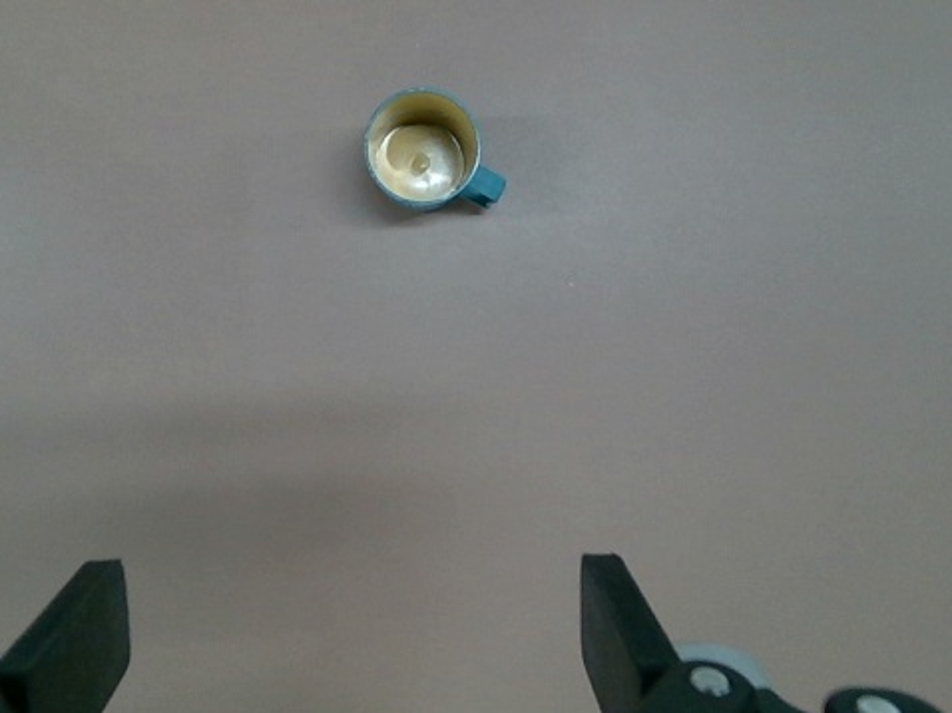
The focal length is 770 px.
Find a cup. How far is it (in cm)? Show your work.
Position in the image: (421, 136)
Opposite edges: (394, 96), (450, 200)
Apparent span = sqrt((450 - 394)^2 + (200 - 96)^2) = 118 px
Physical span: about 9.4 cm
Distance = focal length * physical span / apparent span = 770 * 9.4 / 118 = 61.3 cm
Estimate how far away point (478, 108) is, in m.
0.636
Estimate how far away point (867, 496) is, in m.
0.628
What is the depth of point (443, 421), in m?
0.638
